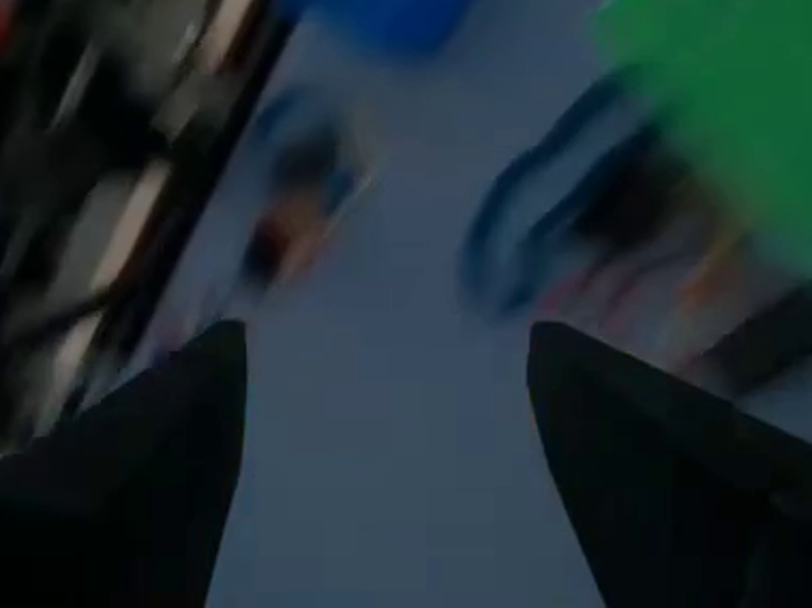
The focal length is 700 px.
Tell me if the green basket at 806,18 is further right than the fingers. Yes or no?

Yes

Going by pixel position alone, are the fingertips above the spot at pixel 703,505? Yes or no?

Yes.

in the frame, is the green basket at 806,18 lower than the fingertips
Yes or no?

No.

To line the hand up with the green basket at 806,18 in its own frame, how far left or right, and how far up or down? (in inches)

The sideways and vertical offset from the gripper's axis to the green basket at 806,18 is 7.5in right and 1.4in up.

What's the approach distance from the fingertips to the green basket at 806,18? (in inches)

In the pointing direction, the distance still to close between the jaws and the green basket at 806,18 is 8.2in.

